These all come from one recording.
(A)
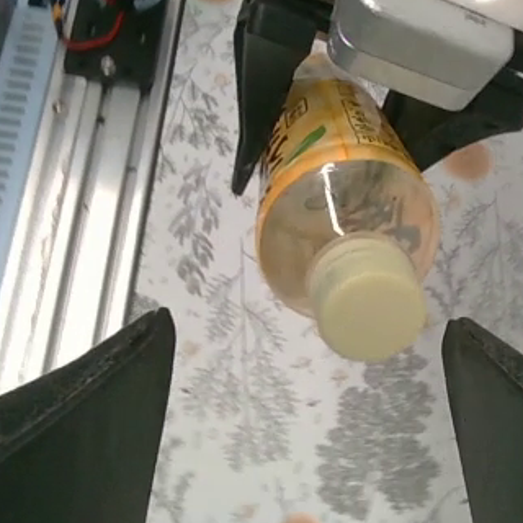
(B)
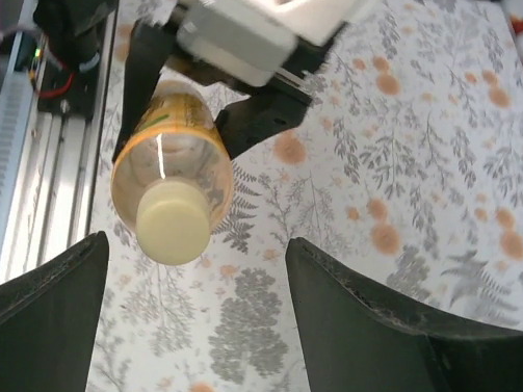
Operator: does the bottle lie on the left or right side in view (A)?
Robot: right
